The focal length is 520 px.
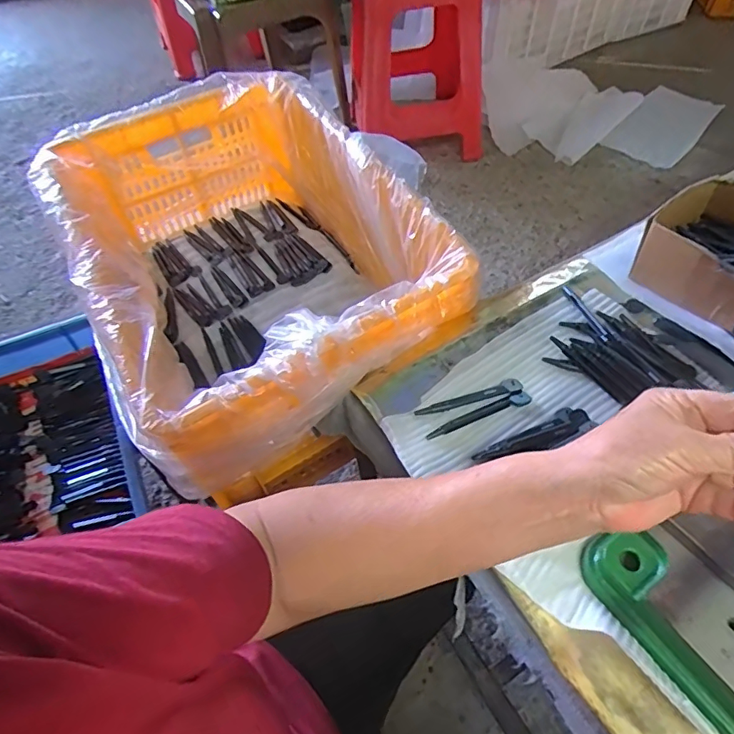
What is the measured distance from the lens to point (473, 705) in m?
0.761

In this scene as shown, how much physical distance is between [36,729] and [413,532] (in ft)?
0.611

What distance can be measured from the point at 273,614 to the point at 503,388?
0.263 meters

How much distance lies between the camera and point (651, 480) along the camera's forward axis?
0.263m

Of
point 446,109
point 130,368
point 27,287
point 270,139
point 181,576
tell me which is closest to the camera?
point 181,576

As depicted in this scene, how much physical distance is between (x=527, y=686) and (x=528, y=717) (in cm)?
3.8

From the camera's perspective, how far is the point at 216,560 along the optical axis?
0.902ft

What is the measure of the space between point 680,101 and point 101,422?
1.711 meters

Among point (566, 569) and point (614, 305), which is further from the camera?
point (614, 305)

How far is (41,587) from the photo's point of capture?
0.672 ft

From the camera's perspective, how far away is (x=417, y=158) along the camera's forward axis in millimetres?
816

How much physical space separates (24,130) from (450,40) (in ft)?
3.905

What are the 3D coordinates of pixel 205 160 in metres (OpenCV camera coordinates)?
(-0.228, -0.293, 0.735)

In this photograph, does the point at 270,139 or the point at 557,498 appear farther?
the point at 270,139

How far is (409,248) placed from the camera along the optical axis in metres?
0.566

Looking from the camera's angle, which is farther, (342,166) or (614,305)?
(342,166)

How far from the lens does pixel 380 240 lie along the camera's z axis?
644 mm

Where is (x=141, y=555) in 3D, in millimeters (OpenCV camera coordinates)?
(-110, 92, 253)

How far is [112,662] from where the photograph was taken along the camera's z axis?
203mm

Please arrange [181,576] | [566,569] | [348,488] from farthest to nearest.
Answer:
[566,569] → [348,488] → [181,576]

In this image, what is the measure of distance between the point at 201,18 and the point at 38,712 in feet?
4.187

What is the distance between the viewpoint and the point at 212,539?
0.935 feet

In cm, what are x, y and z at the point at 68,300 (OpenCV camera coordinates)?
(-68.7, -15.4, 119.4)
